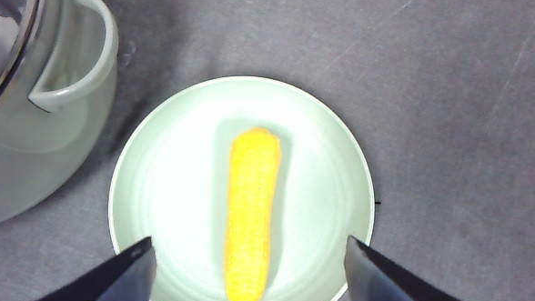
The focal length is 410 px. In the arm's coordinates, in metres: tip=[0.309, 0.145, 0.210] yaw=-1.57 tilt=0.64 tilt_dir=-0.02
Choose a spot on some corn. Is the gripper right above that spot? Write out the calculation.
Corn: pixel (255, 157)
Going straight down, the gripper lands at: (246, 265)
Error right in the picture ≈ 0.005 m
Error up in the picture ≈ 0.077 m
Picture right, in the arm's axes = (cos(yaw), sin(yaw)) = (cos(-1.57), sin(-1.57)) = (0.001, -1.000)
Picture up, in the arm's axes = (-sin(yaw), cos(yaw)) = (1.000, 0.001)
Move = error right * picture right + error up * picture up = 0.005 * (0.001, -1.000) + 0.077 * (1.000, 0.001) = (0.077, -0.005) m
Goal = tip + move = (0.309, 0.145) + (0.077, -0.005) = (0.386, 0.140) m
Length of the move = sqrt(0.077^2 + (-0.005)^2) = 0.077 m
Lined up (within 0.02 m)? 0.077 >= 0.02, so no
